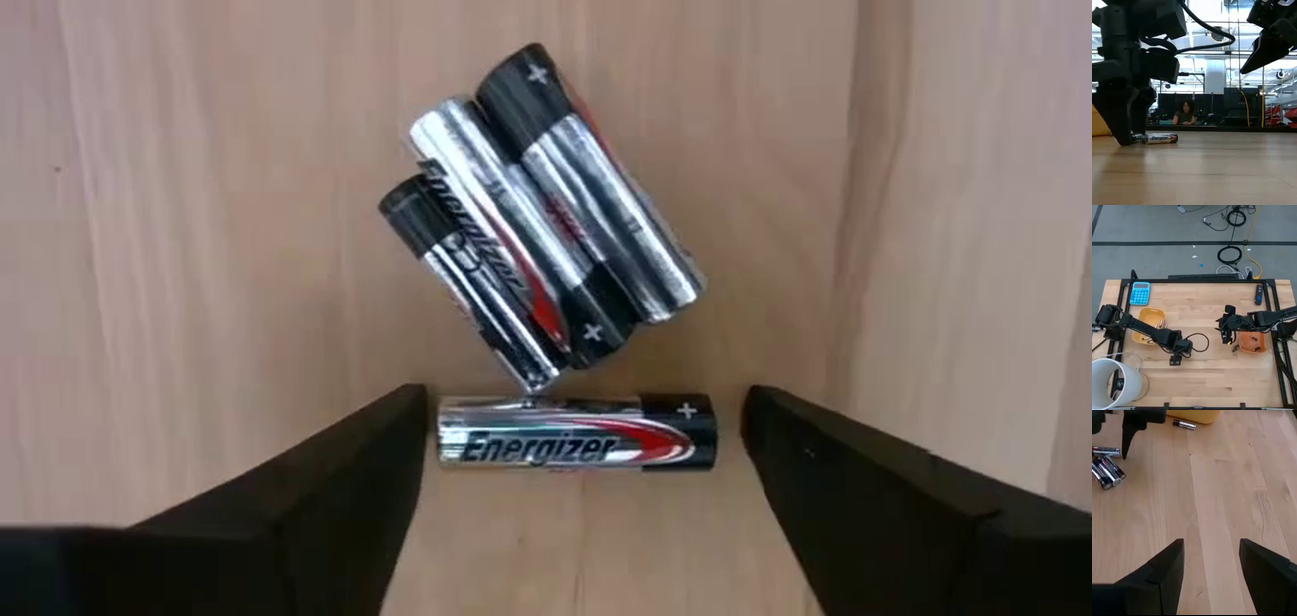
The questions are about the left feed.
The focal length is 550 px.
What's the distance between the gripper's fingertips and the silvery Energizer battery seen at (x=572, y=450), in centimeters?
1.7 centimeters
